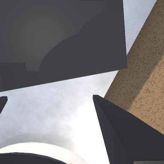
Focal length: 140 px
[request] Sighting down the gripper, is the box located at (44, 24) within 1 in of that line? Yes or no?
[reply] No.
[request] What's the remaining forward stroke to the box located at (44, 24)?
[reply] About 8 mm along the axis.
